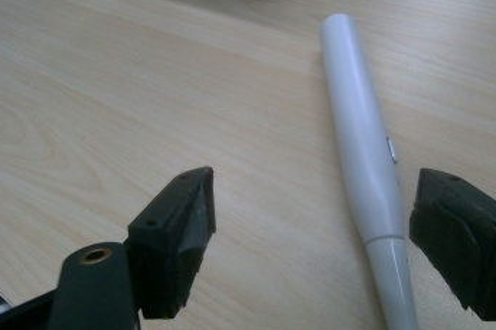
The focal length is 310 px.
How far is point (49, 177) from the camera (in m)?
0.183
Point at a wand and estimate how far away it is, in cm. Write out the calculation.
Position in the image: (362, 144)
Endpoints: (343, 181), (397, 172)
Span in the image = √((397 - 343)² + (181 - 172)²) = 55 px
True span ≈ 2.6 cm
Depth = focal length × true span / span in the image = 310 × 2.6 / 55 = 14.7 cm
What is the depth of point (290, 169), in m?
0.170
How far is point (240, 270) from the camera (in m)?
0.143
